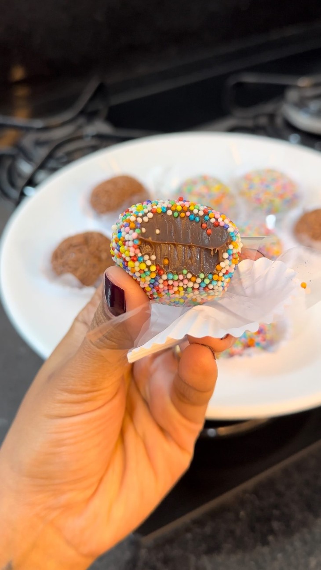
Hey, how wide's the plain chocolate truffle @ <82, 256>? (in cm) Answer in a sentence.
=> The real width of the plain chocolate truffle @ <82, 256> is roughly 2.7 cm.
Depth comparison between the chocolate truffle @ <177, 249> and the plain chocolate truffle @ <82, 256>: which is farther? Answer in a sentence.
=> Looking at the chocolate truffle @ <177, 249> and the plain chocolate truffle @ <82, 256>, the one further back is the plain chocolate truffle.
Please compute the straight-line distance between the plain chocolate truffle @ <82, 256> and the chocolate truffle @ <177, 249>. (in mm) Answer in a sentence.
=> Taking depth into account, the plain chocolate truffle @ <82, 256> and the chocolate truffle @ <177, 249> are 99 mm apart.
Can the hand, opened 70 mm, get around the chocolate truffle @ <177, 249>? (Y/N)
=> Y
